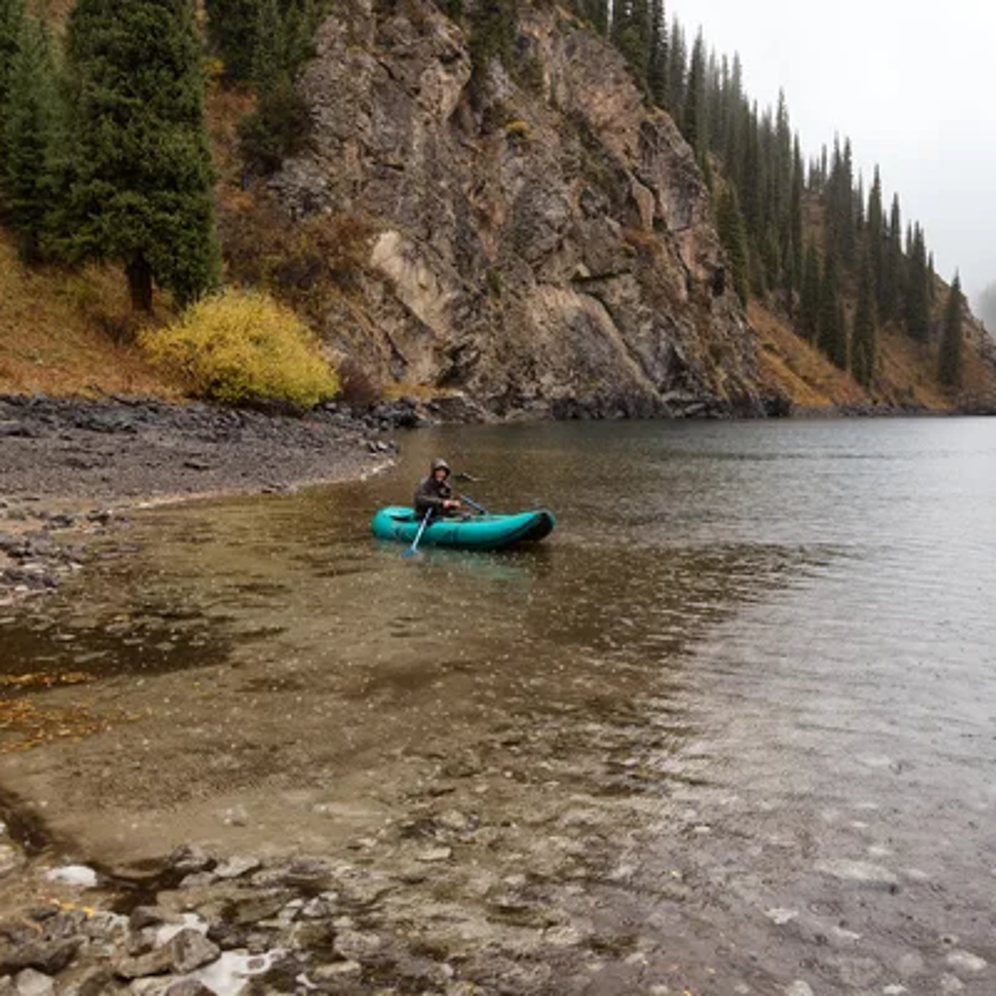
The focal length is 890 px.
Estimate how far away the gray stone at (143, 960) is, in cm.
524.2
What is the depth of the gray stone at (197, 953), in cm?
537.1
